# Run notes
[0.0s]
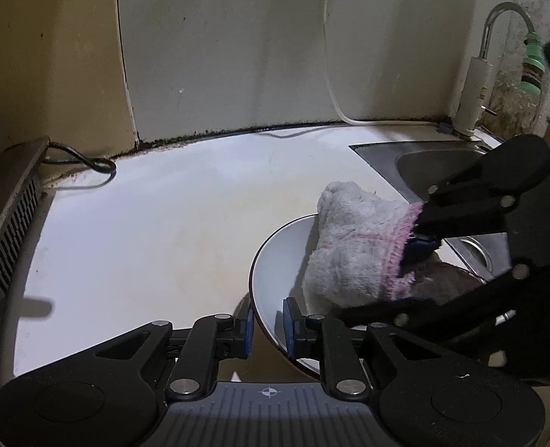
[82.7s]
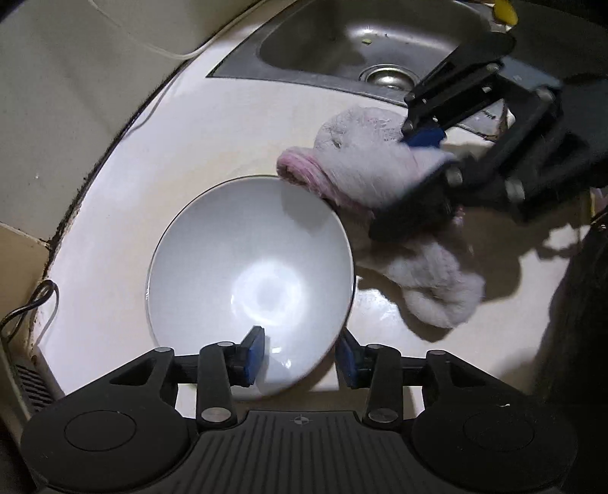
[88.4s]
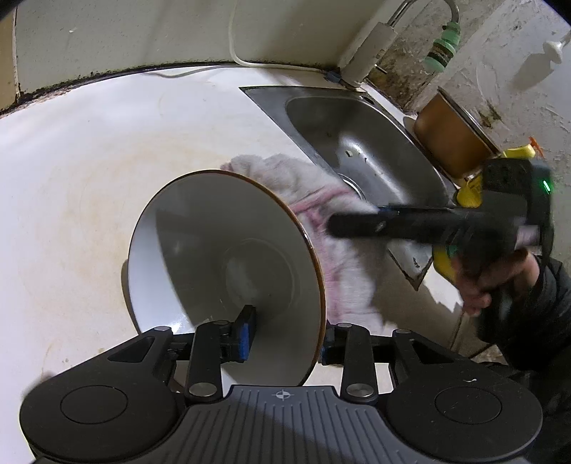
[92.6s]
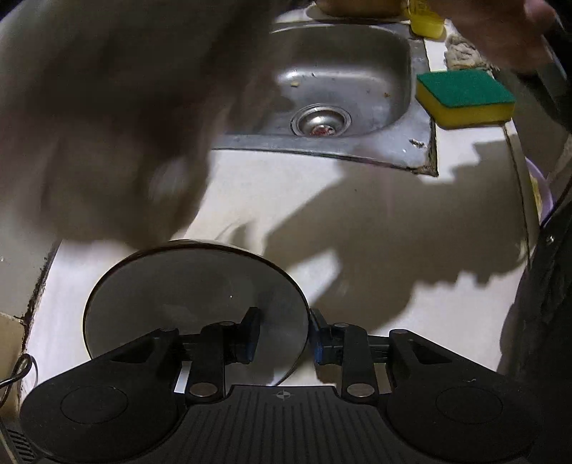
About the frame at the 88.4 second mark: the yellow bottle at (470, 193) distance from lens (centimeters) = 47.3
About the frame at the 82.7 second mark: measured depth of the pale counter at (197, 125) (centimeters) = 27.5
